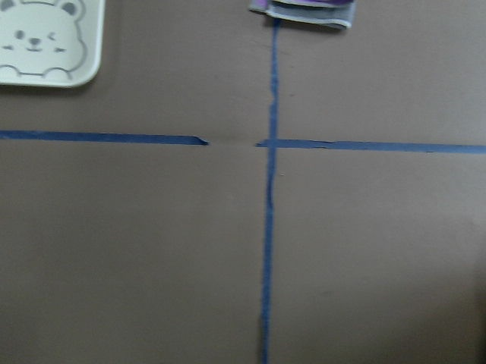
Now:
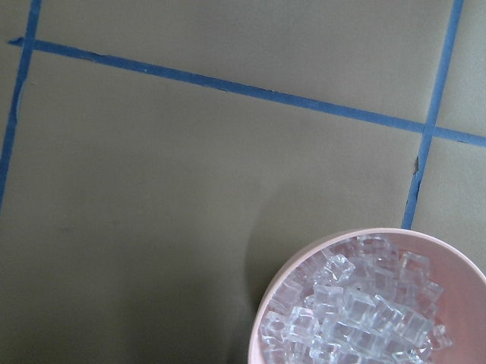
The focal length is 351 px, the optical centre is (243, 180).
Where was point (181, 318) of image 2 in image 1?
[434, 349]
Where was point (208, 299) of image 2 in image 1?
[453, 328]
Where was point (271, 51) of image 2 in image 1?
[460, 115]
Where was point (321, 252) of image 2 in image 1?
out of view
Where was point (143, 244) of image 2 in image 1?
[392, 292]
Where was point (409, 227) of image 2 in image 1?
out of view
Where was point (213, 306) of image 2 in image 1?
[458, 333]
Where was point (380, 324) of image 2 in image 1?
out of view
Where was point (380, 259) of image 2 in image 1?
out of view
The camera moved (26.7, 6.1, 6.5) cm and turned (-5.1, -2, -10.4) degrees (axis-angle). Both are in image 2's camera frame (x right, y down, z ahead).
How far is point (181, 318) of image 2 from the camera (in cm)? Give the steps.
Match in image 1: (434, 349)
Lens distortion: small
Without the rotation = (434, 349) rotated by (5.1, 2, 10.4) degrees = (411, 346)
Shift in x = 411 - 181 = 230 px
Pixels from centre = 411 - 243 = 168 px
Depth = (focal length * move right - pixels from centre * move ahead) / shift = (351 * 26.7 - 168 * 6.5) / 230 = (9371.7 - 1092) / 230 = 8279.7 / 230 = 36.0 cm
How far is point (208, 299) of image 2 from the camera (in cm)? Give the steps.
Match in image 1: (453, 328)
Lens distortion: small
Without the rotation = (453, 328) rotated by (5.1, 2, 10.4) degrees = (434, 331)
Shift in x = 434 - 208 = 226 px
Pixels from centre = 434 - 243 = 191 px
Depth = (focal length * move right - pixels from centre * move ahead) / shift = (351 * 26.7 - 191 * 6.5) / 226 = (9371.7 - 1241.5) / 226 = 8130.2 / 226 = 36.0 cm
